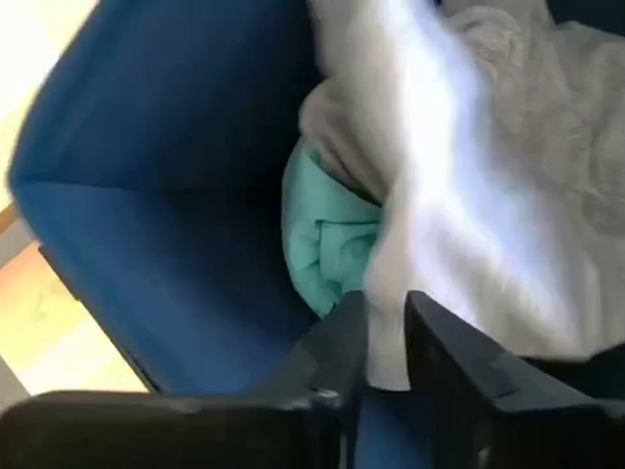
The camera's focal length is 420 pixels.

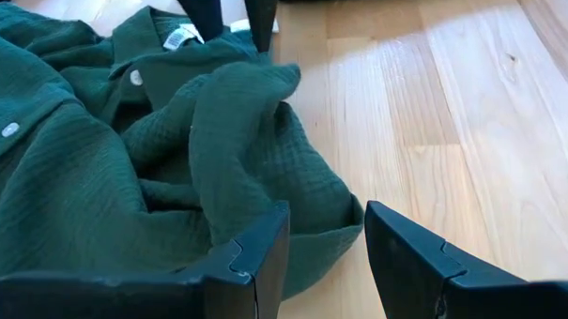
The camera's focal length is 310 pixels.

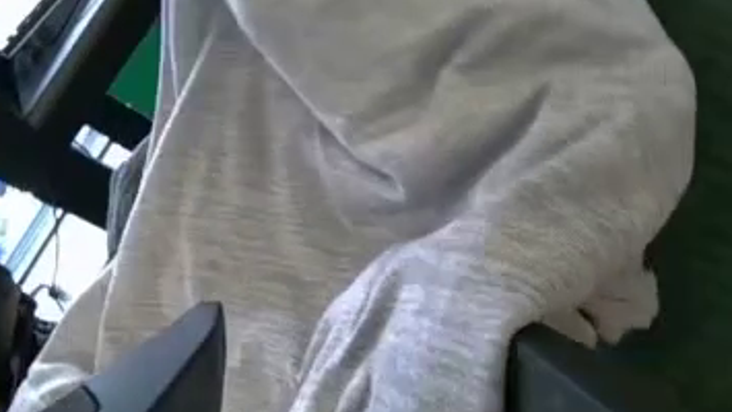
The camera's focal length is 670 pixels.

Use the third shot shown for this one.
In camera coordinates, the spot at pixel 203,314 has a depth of 9.9cm.
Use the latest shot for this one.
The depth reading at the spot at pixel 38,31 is 72.3cm.
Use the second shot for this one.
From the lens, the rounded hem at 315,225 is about 16.1cm away.
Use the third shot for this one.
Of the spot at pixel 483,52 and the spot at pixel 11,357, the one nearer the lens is the spot at pixel 483,52.
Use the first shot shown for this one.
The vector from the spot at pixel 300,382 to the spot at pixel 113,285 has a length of 9.4cm.
